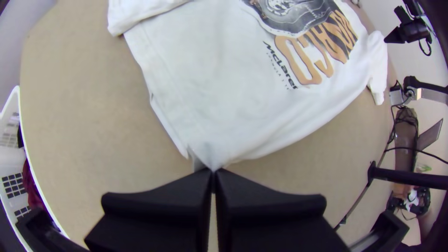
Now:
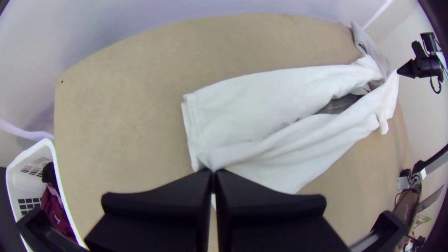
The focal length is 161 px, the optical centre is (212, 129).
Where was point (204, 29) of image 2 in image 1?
out of view
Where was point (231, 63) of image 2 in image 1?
out of view
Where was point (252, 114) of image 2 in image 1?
out of view
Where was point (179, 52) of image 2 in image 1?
out of view
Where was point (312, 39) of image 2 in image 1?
out of view
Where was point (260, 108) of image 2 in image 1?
out of view
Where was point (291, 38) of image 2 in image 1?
out of view
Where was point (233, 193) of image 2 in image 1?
on the gripper
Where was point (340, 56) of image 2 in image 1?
out of view
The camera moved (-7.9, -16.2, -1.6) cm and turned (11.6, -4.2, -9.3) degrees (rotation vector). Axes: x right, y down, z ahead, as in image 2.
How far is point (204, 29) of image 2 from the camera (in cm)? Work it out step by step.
Match in image 1: out of view, so can't triangulate
Estimated depth: about 27.6 cm
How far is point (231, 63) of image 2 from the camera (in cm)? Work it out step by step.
Match in image 1: out of view, so can't triangulate
Estimated depth: about 26.2 cm
